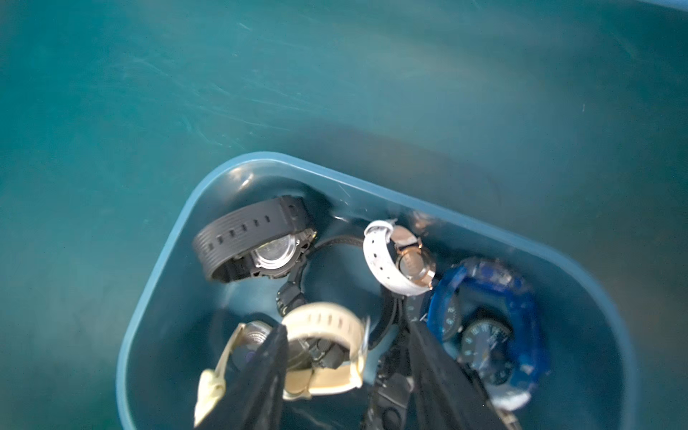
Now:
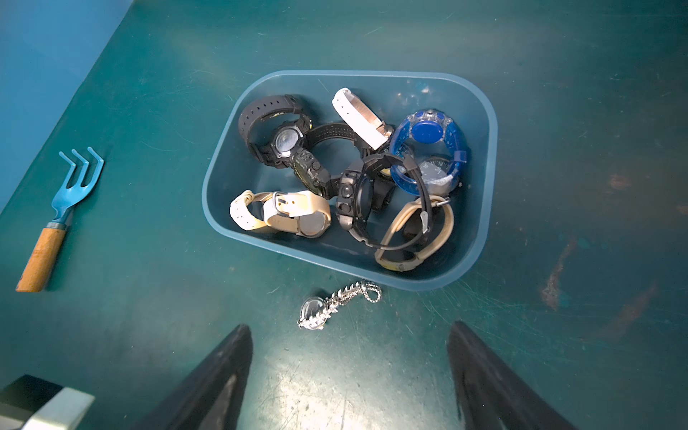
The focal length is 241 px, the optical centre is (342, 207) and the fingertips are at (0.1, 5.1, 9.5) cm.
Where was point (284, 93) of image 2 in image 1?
[279, 189]
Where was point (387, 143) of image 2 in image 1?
[429, 293]
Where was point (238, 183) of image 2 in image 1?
[188, 313]
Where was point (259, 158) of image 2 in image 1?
[226, 277]
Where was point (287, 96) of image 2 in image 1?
[283, 202]
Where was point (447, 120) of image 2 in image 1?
[524, 288]
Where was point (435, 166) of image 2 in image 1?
[489, 333]
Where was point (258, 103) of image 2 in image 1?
[233, 222]
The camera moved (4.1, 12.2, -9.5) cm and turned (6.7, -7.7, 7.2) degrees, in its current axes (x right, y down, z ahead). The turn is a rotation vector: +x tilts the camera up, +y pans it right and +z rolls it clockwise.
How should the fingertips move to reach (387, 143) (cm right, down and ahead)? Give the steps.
Match in image 1: (429, 293)
Lens distortion: small
Corrected for the turn = (429, 293) rotated by (-6.7, 7.7, -7.2) degrees = (487, 318)
Parallax in y = 318 - 143 = 175 px
Pixels from centre = 318 - 207 = 111 px
Depth = (focal length · move down - pixels from centre · move ahead) / parallax = (241 · 12.2 - 111 · (-9.5)) / 175 = (2940.2 - (-1054.5)) / 175 = 3994.7 / 175 = 22.8 cm
Right of the camera ≈ 4.3 cm
Down from the camera ≈ -5.7 cm
From the fingertips = (right, down, depth) - fingertips = (4.3, -5.7, 22.8) - (0.1, 5.1, 9.5) = (4.2, -10.8, 13.3) cm
Would closing now pinch that exact spot? no
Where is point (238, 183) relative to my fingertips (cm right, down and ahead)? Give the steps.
Match in image 1: (188, 313)
Lens distortion: small
Corrected for the turn = (188, 313) rotated by (-6.7, 7.7, -7.2) degrees = (238, 356)
Parallax in y = 356 - 183 = 173 px
Pixels from centre = 356 - 207 = 149 px
Depth = (focal length · move down - pixels from centre · move ahead) / parallax = (241 · 12.2 - 149 · (-9.5)) / 173 = (2940.2 - (-1415.5)) / 173 = 4355.7 / 173 = 25.2 cm
Right of the camera = (x - centre x) · depth / focal length = (238 - 342) · 25.2 / 241 = -10.9 cm
Down from the camera = (y - centre y) · depth / focal length = (183 - 207) · 25.2 / 241 = -2.5 cm
From the fingertips = (right, down, depth) - fingertips = (-10.9, -2.5, 25.2) - (0.1, 5.1, 9.5) = (-11.0, -7.6, 15.7) cm
Would closing now pinch that exact spot? no
